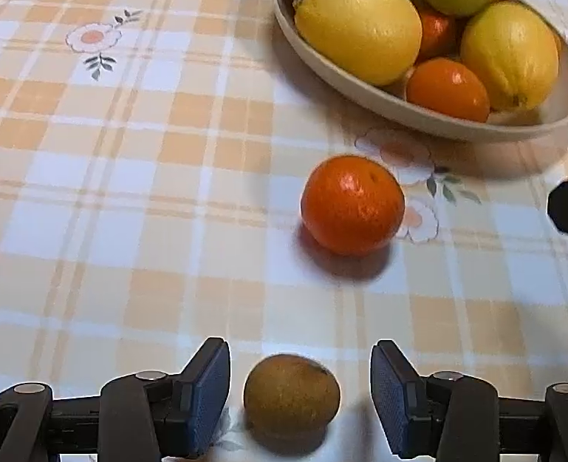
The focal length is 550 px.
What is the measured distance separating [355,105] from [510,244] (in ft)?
0.347

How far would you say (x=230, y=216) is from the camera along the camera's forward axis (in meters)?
0.223

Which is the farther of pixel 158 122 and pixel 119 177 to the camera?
pixel 158 122

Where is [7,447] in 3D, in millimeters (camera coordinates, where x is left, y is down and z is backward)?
(43, 34, -74)

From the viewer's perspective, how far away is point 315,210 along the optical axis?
0.201 meters

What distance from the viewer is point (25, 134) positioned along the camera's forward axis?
0.769 feet

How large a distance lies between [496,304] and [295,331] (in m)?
0.086

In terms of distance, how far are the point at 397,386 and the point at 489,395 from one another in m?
0.023

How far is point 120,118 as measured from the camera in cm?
24.9

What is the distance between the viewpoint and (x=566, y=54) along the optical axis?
1.026 feet

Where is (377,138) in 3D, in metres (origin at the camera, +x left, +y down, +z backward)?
(-0.046, -0.045, -0.265)

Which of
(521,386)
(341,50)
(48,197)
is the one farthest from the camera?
(341,50)

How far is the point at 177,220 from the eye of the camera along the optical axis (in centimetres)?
21.8

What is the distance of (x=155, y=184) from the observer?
22.8 centimetres

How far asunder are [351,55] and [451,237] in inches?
3.78

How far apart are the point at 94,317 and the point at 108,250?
29 millimetres

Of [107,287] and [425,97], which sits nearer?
[107,287]

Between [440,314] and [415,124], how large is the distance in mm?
92

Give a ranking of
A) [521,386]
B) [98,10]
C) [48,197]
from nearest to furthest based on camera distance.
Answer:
[521,386], [48,197], [98,10]

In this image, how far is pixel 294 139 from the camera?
0.257m

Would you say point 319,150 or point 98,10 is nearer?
point 319,150

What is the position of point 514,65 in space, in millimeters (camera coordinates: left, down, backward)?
(-116, -83, -253)

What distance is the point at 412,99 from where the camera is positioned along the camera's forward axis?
258mm
